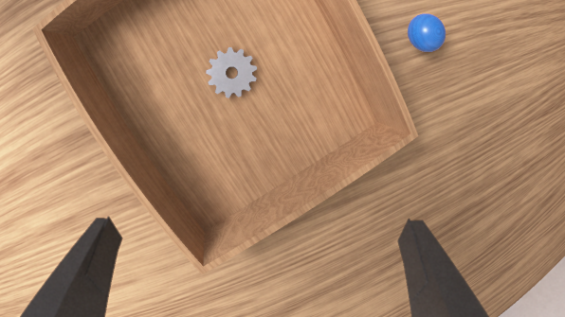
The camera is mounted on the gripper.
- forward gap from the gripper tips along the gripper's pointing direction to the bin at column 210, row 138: 15.5 centimeters
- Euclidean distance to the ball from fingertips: 25.3 centimeters
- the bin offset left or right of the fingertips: 5.4 centimeters left
